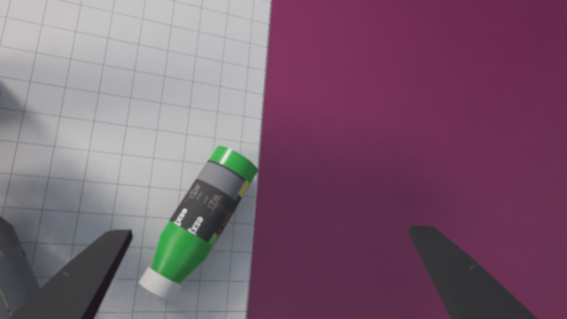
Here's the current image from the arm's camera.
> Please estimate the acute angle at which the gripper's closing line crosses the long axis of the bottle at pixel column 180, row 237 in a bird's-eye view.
59°
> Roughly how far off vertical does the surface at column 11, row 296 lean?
46°
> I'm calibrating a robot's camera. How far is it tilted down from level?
69°
